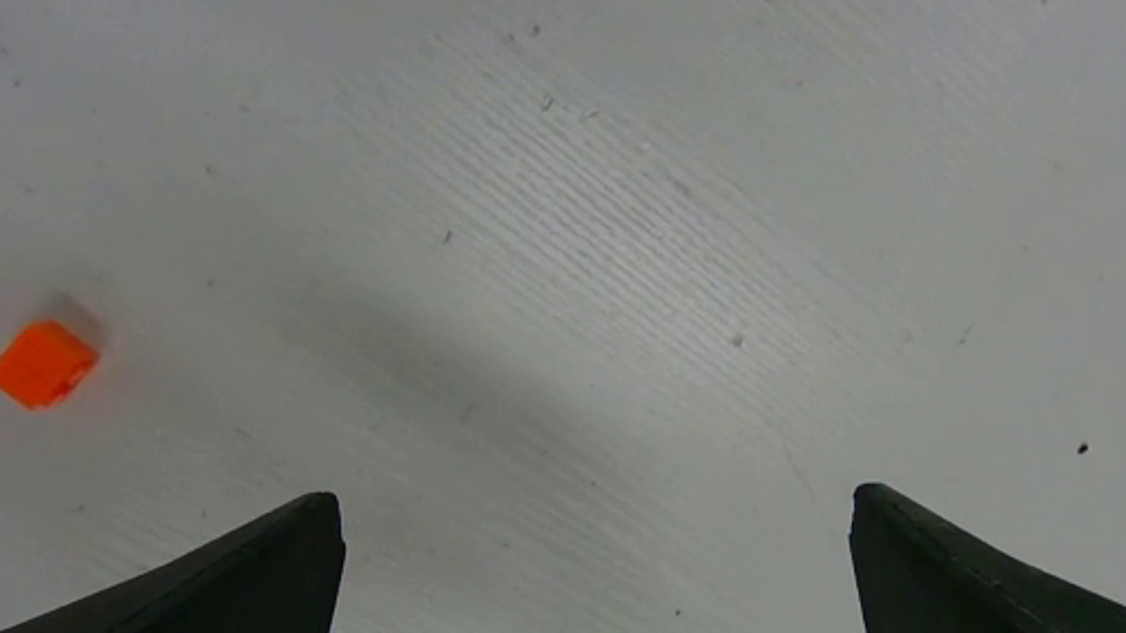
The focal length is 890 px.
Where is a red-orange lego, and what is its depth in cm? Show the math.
Location: (45, 364)
Edge pixels: (14, 398), (72, 333)
Apparent size = √((72 - 14)² + (398 - 333)²) = 87 px
True size ≈ 2.0 cm
Depth = focal length · true size / apparent size = 890 · 2.0 / 87 = 20.5 cm
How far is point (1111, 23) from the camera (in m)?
0.269
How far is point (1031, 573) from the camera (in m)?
0.102
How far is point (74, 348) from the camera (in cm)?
20.9
